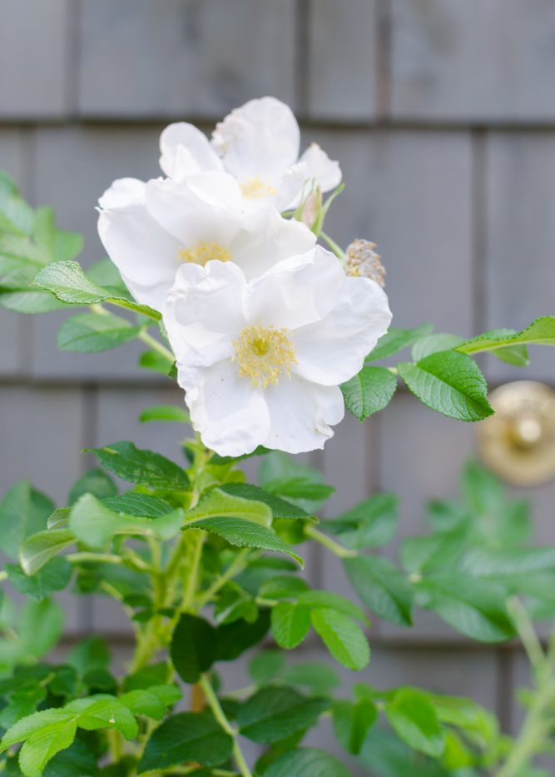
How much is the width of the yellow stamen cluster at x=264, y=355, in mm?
Approx. 22 millimeters
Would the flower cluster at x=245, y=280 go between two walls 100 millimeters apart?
Yep
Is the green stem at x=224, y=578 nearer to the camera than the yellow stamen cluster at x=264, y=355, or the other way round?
The yellow stamen cluster
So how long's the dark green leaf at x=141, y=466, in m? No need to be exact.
Approx. 0.04 meters
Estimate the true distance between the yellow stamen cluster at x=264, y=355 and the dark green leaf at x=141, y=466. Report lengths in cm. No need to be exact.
Approx. 6 centimeters
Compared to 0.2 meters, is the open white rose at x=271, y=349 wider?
Nope
